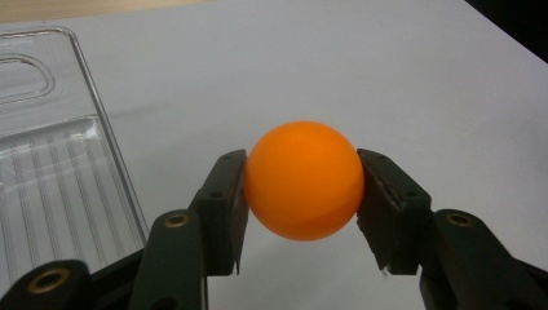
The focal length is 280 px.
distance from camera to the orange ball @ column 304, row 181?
about 7.8 cm
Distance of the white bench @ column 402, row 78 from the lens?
about 32.7 cm
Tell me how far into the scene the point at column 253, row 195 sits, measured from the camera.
about 8.6 cm
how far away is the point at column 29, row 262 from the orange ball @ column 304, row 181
about 17.3 cm
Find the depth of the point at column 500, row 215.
about 25.3 cm
